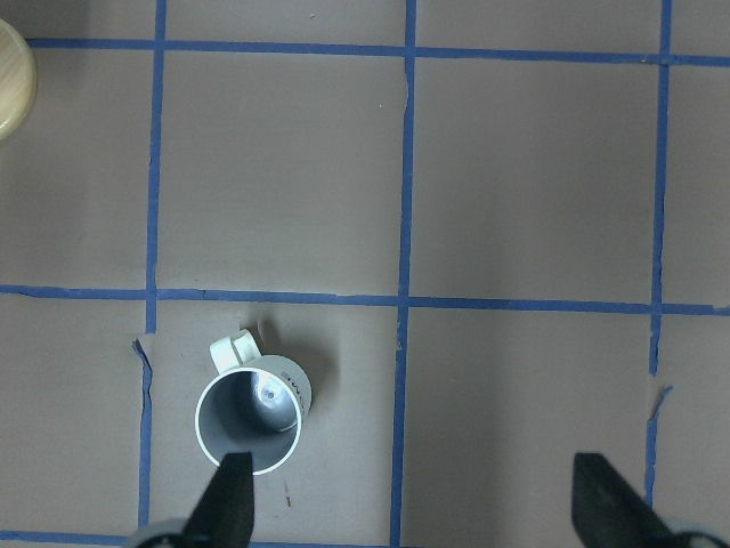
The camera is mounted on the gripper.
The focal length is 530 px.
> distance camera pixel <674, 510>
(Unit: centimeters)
about 52.1 cm
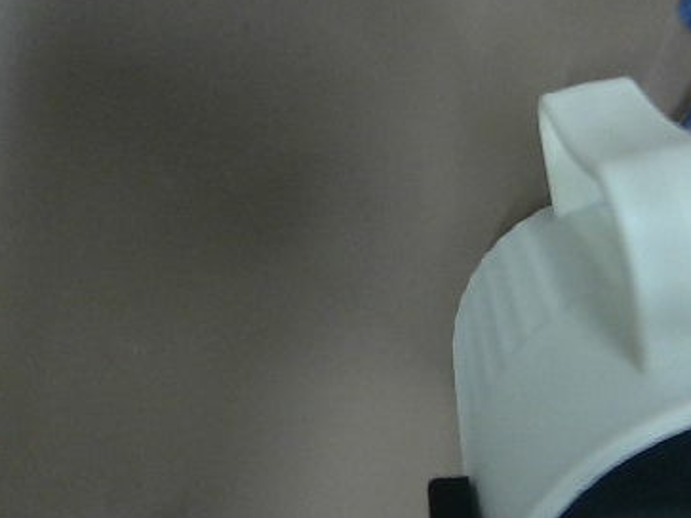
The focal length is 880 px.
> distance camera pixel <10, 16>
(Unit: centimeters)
about 20.5 cm
